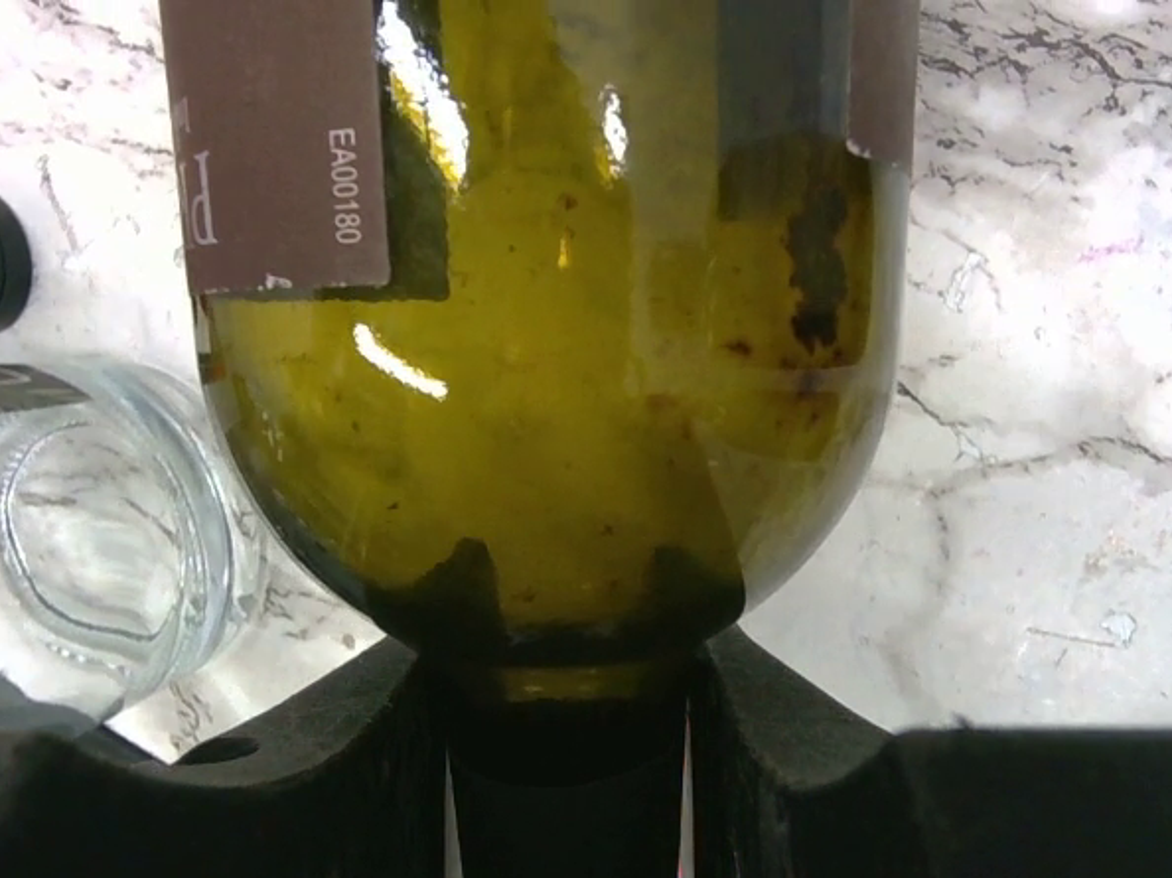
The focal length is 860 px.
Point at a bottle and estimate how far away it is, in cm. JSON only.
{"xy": [547, 221], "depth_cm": 7.3}
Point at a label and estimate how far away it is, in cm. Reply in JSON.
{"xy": [273, 89], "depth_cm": 7.5}
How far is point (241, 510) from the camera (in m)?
0.23
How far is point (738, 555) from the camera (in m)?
0.09
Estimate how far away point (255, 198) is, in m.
0.08
